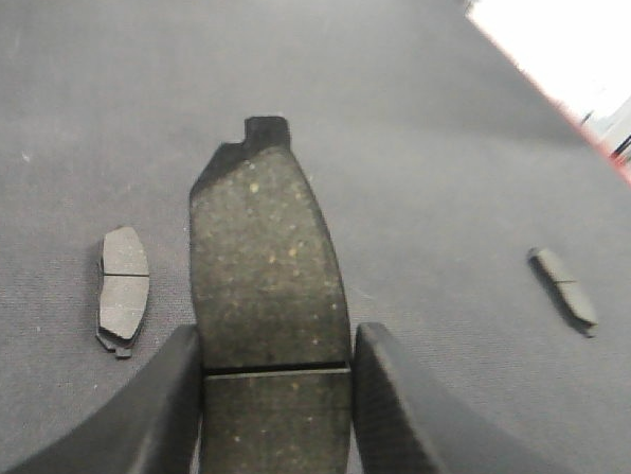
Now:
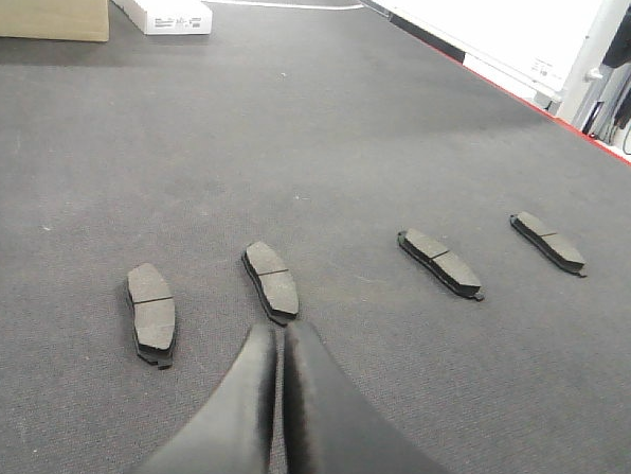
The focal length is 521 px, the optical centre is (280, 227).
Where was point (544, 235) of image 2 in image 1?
[561, 282]
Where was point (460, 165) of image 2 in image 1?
[489, 178]
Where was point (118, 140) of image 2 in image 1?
[128, 64]
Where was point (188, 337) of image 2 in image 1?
[157, 326]
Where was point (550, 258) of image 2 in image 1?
[560, 308]
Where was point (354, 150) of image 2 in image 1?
[382, 134]
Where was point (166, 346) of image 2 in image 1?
[129, 335]
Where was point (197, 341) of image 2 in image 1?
[165, 333]
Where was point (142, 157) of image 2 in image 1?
[151, 91]
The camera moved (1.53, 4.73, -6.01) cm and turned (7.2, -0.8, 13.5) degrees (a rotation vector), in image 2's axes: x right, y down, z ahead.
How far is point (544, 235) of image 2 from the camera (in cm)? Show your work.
Match in image 1: (561, 282)
Lens distortion: small
With the camera's turn undone = (561, 282) rotated by (-7.2, 0.8, -13.5) degrees = (587, 279)
Parallax in y = 279 - 235 = 44 px
Pixels from centre = 279 - 227 = 52 px
Depth = (focal length · move down - pixels from centre · move ahead) / parallax = (521 · 4.73 - 52 · (-6.01)) / 44 = (2464.33 - (-312.52)) / 44 = 2776.85 / 44 = 63.1 cm
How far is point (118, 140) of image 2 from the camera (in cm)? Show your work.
Match in image 1: (128, 64)
Lens distortion: small
With the camera's turn undone = (128, 64) rotated by (-7.2, 0.8, -13.5) degrees = (114, 171)
Parallax in y = 171 - 140 = 31 px
Pixels from centre = 171 - 227 = -56 px
Depth = (focal length · move down - pixels from centre · move ahead) / parallax = (521 · 4.73 - (-56) · (-6.01)) / 31 = (2464.33 - 336.56) / 31 = 2127.77 / 31 = 68.6 cm
